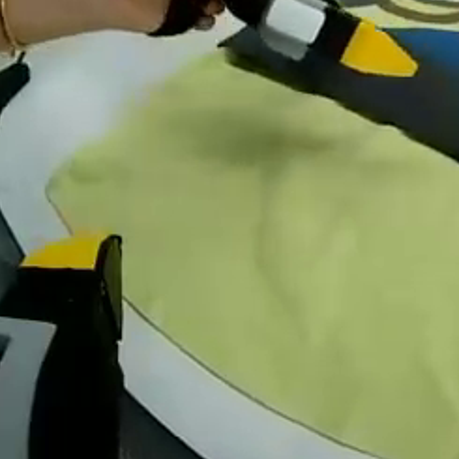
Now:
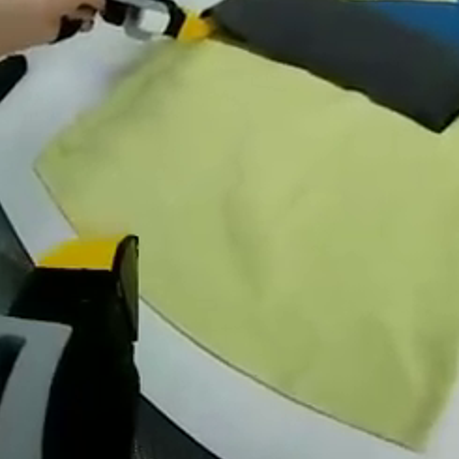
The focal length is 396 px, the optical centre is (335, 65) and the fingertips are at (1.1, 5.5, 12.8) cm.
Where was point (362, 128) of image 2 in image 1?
[396, 163]
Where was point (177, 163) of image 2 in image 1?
[196, 188]
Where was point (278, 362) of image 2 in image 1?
[322, 405]
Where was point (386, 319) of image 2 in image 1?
[431, 358]
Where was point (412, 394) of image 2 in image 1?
out of view
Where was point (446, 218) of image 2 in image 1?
out of view
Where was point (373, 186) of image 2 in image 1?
[407, 220]
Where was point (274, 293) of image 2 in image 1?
[314, 332]
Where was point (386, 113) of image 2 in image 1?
[421, 148]
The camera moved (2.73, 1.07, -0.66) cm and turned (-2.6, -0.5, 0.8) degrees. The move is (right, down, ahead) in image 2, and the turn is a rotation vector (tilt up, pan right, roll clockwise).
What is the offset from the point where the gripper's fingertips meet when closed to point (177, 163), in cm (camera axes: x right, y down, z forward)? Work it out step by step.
Same point in image 1: (196, 188)
Lens distortion: too large to triangulate
Depth by eye ~ 27.5 cm
Right of the camera ~ -12.0 cm
Down from the camera ~ 7.4 cm
Offset = (right, down, depth) - fingertips = (-12.0, 7.4, 27.5) - (1.1, 5.5, 12.8) = (-13.1, 1.9, 14.7) cm
Between the fingers? no
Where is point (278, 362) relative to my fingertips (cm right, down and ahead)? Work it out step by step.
Same point in image 1: (322, 405)
Lens distortion: too large to triangulate
Depth by eye ~ 15.9 cm
Right of the camera ~ -3.0 cm
Down from the camera ~ 15.2 cm
Offset = (right, down, depth) - fingertips = (-3.0, 15.2, 15.9) - (1.1, 5.5, 12.8) = (-4.1, 9.7, 3.1) cm
Between the fingers? no
